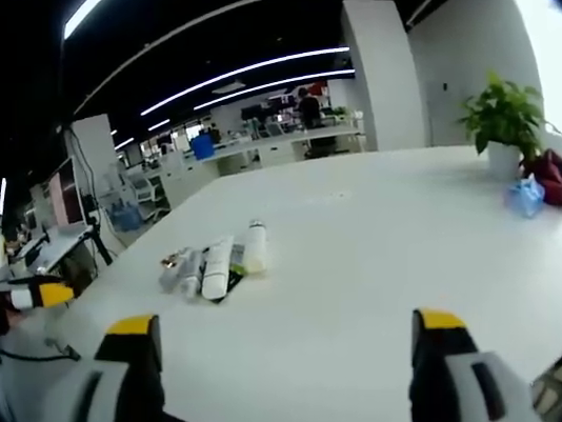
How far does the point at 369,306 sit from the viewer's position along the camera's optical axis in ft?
0.84

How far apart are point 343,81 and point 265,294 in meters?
6.09

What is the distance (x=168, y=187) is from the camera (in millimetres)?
2863

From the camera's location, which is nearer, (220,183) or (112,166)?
(220,183)

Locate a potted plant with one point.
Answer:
(501, 124)

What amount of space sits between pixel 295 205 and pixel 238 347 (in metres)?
0.44

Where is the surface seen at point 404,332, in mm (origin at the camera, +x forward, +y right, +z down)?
(203, 147, 143)

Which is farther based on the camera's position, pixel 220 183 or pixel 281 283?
pixel 220 183

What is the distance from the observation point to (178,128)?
5.24 meters

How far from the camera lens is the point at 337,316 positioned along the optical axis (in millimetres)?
258

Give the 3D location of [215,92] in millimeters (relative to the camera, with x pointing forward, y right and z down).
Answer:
(4946, -1709, -3090)

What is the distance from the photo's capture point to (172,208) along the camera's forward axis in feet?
9.83

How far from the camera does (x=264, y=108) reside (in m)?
4.88

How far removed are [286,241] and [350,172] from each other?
49.3 cm

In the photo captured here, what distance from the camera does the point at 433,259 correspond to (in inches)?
11.55

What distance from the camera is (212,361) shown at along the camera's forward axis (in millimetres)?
224

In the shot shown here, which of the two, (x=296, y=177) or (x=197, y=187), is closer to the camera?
(x=296, y=177)

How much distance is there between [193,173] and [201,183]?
0.605 feet
